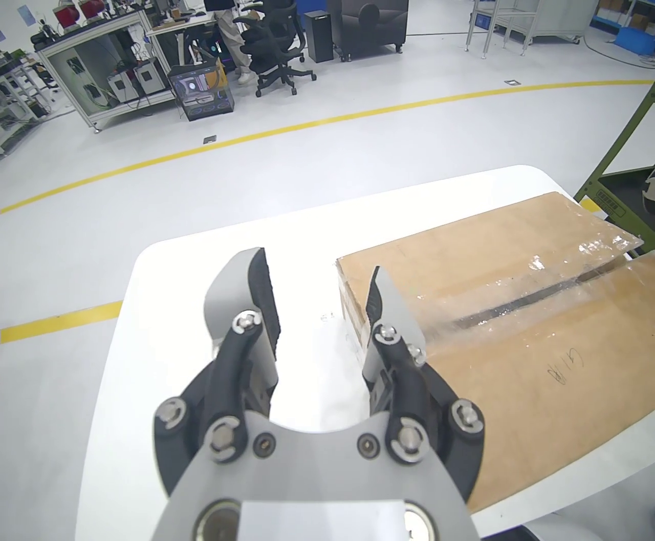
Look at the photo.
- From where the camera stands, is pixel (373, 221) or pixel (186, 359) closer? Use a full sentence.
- Comparing how far pixel (373, 221) and pixel (186, 359) are from the camera, the nearer is pixel (186, 359).
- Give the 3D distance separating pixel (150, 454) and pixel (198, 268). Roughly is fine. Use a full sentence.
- A straight line from pixel (150, 454) to pixel (198, 268) would be 33 centimetres long.
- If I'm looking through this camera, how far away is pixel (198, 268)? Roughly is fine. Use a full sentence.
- Seen from the camera, pixel (198, 268) lies at a depth of 52 centimetres.
